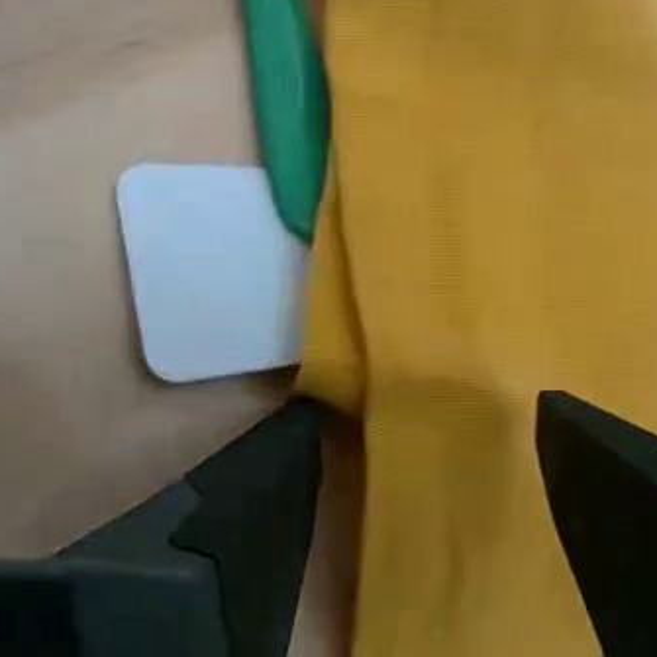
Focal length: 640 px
The side-to-side move that centers the gripper on the napkin at (x=583, y=206) is 0.036 metres to the right.
Per the wrist feed, pointing the jaws at the napkin at (x=583, y=206) needs a move up.
